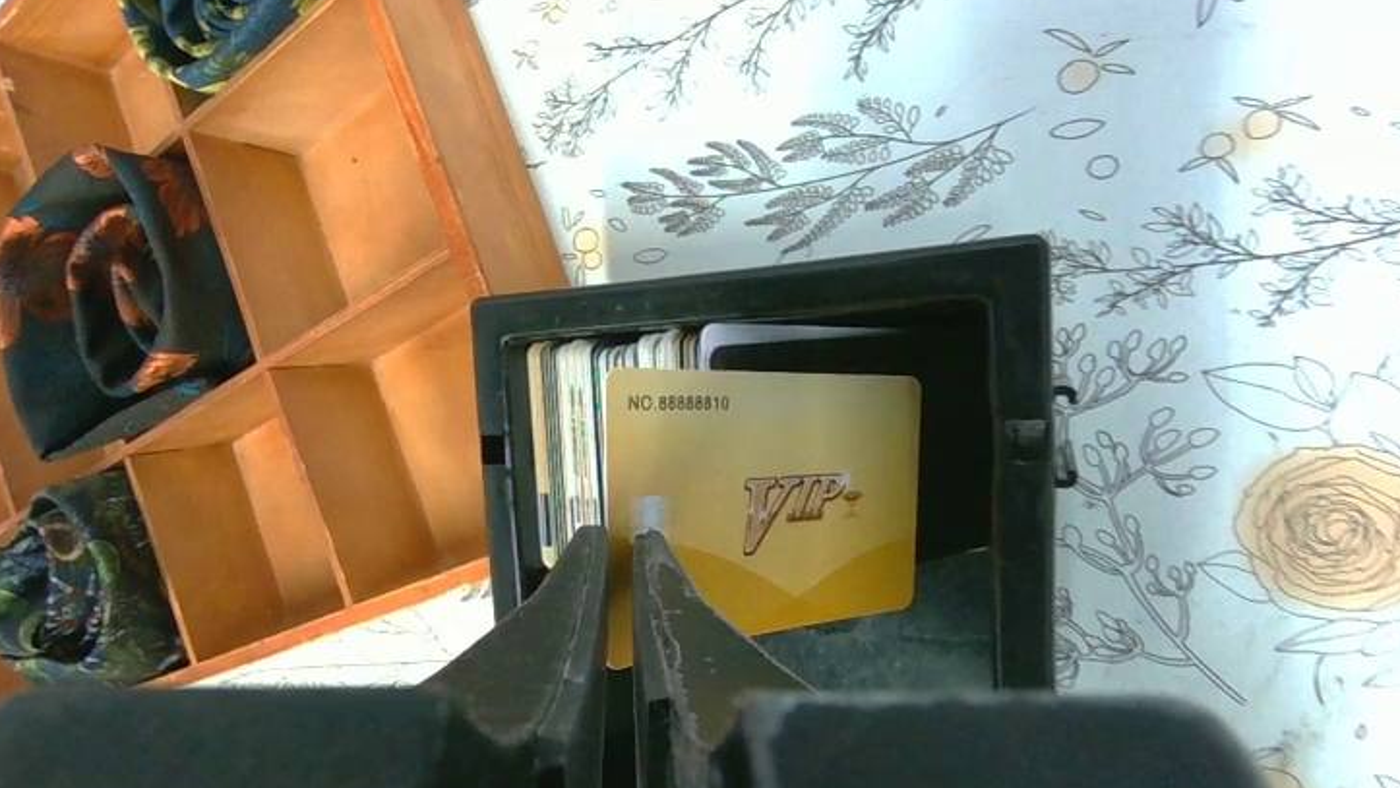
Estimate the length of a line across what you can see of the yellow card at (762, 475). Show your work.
Actual span ≈ 4.9 cm
Edge pixels: (762, 372), (762, 632)
Span in pixels = 632 - 372 = 260 px
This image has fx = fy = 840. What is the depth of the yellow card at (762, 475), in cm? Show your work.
Distance = focal length · actual span / span in pixels = 840 · 4.9 / 260 = 15.8 cm
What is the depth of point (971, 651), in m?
0.165
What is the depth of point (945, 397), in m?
0.161
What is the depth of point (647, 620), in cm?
10.0
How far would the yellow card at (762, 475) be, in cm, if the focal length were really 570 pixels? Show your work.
Distance = focal length · actual span / span in pixels = 570 · 4.9 / 260 = 10.7 cm
